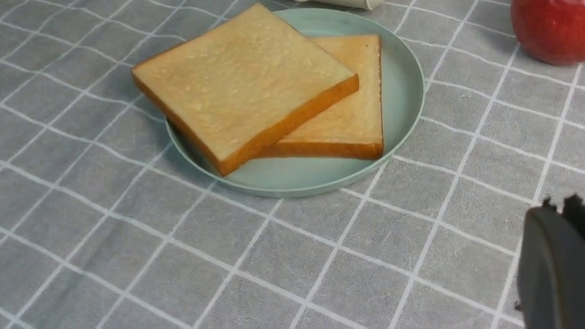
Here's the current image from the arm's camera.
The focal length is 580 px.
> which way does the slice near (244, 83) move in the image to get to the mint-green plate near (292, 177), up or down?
Down.
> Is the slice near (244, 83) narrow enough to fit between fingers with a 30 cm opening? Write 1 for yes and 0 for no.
1
